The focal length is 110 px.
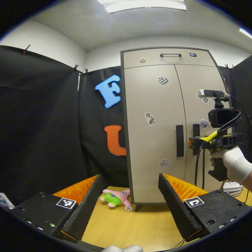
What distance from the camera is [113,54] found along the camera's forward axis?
140.6 centimetres

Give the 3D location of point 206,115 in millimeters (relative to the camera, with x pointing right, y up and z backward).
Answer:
(374, 57, -425)

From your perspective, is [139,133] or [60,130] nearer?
[139,133]

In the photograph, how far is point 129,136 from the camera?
520 mm

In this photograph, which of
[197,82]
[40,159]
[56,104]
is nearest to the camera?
[197,82]

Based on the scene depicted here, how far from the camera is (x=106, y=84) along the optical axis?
105.6 cm

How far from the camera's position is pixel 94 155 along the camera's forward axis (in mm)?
1068

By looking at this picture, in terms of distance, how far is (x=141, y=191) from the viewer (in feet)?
1.665

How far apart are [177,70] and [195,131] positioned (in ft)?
1.166

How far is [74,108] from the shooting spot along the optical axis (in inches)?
39.69

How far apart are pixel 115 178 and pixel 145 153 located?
74.6 cm

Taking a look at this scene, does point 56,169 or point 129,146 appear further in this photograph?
point 56,169

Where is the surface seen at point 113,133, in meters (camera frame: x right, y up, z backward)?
(-0.117, -0.084, -1.043)

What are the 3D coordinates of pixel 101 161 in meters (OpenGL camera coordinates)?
(-0.253, -0.406, -1.063)

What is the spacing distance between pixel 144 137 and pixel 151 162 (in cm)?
14.4

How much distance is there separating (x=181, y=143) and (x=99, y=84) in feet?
3.263

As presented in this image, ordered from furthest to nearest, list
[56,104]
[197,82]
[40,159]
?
[56,104], [40,159], [197,82]

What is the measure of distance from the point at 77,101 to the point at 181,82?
3.139 feet

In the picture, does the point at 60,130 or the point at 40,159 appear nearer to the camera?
the point at 40,159

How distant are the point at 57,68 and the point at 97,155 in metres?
1.081

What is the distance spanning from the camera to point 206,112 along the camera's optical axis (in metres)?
0.424

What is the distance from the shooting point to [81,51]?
4.676 feet

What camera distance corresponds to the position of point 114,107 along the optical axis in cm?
104.9
